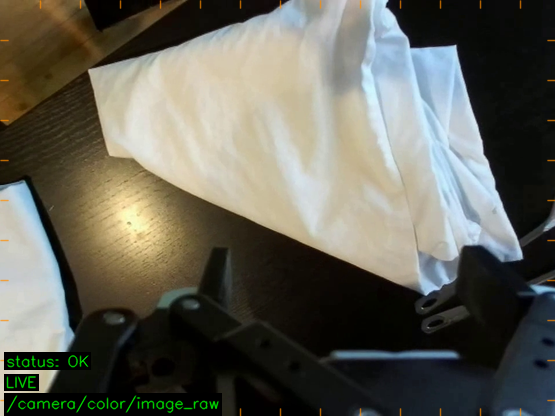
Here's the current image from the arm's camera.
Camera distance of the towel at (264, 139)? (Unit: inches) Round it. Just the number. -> 15
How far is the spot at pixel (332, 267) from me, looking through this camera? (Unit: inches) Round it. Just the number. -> 17
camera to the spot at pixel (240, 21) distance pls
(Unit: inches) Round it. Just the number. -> 15
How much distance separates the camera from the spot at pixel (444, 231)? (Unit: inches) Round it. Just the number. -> 15
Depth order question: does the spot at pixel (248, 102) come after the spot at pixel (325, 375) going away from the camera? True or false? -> True.
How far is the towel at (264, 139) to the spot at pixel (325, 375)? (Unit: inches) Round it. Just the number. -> 12
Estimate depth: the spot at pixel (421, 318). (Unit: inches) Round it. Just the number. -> 18
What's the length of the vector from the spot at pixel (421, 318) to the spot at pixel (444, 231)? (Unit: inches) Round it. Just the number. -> 5
